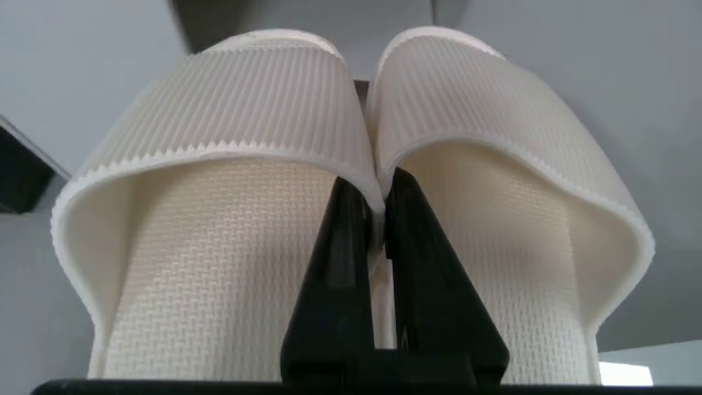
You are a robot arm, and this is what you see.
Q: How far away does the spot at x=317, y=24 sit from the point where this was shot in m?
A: 0.453 m
